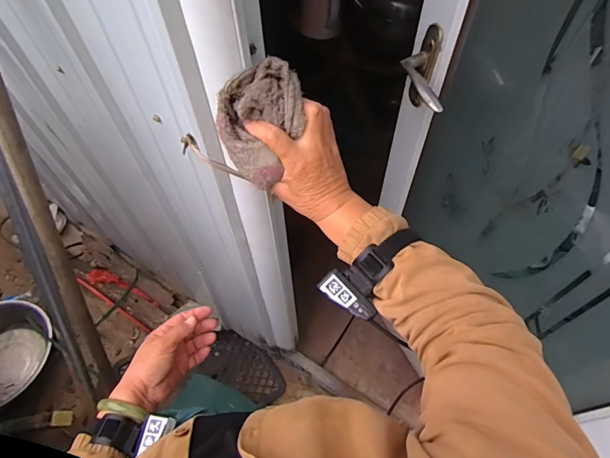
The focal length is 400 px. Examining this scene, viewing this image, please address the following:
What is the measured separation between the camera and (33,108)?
90.4 cm

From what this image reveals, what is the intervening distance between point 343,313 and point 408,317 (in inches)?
39.25

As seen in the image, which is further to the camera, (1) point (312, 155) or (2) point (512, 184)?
(2) point (512, 184)

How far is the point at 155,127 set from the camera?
1.948 feet

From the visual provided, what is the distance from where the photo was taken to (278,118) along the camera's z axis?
0.421 meters

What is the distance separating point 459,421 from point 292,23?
1533 mm

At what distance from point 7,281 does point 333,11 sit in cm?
155.2

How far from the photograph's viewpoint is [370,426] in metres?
0.339

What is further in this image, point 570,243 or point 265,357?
point 265,357

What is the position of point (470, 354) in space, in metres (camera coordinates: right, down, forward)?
(0.139, 0.106, 0.341)

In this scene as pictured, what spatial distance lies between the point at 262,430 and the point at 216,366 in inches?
44.13

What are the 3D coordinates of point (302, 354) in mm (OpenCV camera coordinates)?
(-9, 404, 1303)

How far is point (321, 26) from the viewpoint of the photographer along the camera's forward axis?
1.397 meters

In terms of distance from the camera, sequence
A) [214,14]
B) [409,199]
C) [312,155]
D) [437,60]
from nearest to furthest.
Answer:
1. [214,14]
2. [312,155]
3. [437,60]
4. [409,199]

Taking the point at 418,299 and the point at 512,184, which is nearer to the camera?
the point at 418,299

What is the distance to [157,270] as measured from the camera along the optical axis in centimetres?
150.9

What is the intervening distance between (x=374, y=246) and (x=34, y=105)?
87.3 centimetres

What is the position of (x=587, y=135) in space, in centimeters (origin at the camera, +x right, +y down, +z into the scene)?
(33.6, -11.1, 48.3)

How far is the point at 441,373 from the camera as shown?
0.351 metres

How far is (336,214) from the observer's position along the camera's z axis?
0.462 m

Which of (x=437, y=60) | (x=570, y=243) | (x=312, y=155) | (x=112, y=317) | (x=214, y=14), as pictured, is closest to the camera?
(x=214, y=14)

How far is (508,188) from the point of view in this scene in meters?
0.632

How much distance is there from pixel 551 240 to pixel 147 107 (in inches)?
24.35
